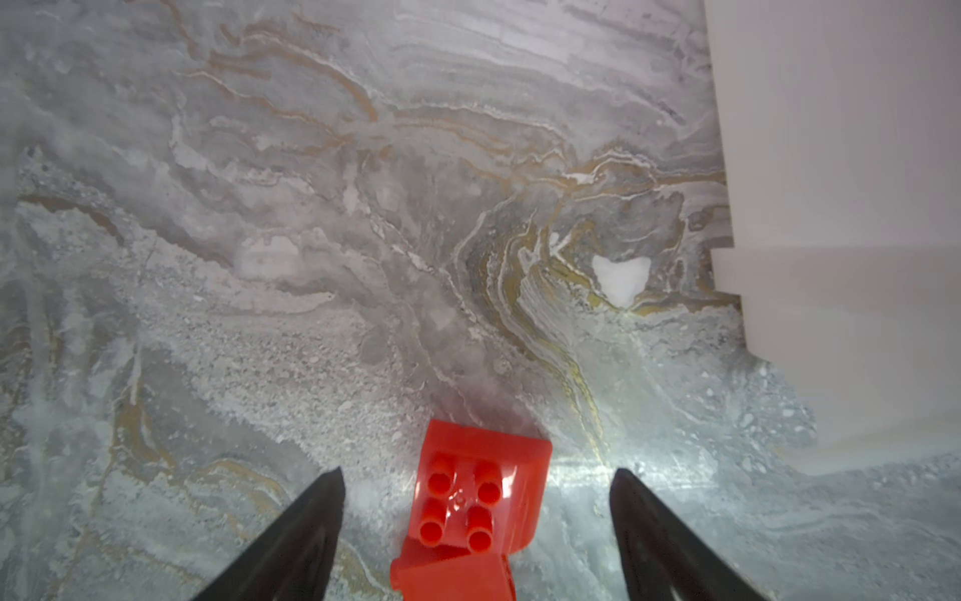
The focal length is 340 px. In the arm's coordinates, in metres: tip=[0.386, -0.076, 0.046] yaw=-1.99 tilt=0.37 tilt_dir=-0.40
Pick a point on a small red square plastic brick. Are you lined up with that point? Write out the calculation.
Small red square plastic brick: at (482, 472)
Where the gripper would land: (474, 452)
Error right in the image ≈ 0.003 m
Error up in the image ≈ -0.004 m
Image right, in the arm's axes = (cos(yaw), sin(yaw)) = (cos(-1.99), sin(-1.99)) = (-0.407, -0.913)
Image up, in the arm's axes = (-sin(yaw), cos(yaw)) = (0.913, -0.407)
Move = error right × image right + error up × image up = 0.003 × (-0.407, -0.913) + (-0.004) × (0.913, -0.407) = (-0.005, -0.001) m
New position = tip + move = (0.386, -0.076) + (-0.005, -0.001) = (0.381, -0.077) m
Distance to move = √((-0.005)² + (-0.001)²) = 0.005 m
Lined up (within 0.02 m)? 0.005 < 0.02, so yes
